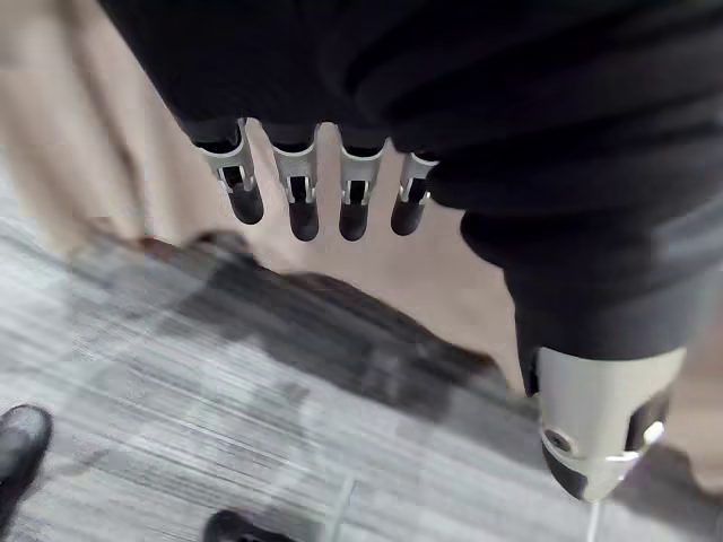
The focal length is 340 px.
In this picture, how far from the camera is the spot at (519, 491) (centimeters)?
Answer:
approx. 58.9 centimeters
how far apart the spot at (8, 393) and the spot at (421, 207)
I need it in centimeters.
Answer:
approx. 59.5 centimeters
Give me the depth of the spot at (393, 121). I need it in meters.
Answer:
approx. 0.058 meters
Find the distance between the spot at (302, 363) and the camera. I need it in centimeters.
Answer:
approx. 53.9 centimeters
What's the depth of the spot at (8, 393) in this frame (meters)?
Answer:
approx. 0.438 meters
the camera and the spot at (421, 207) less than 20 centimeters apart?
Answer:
yep
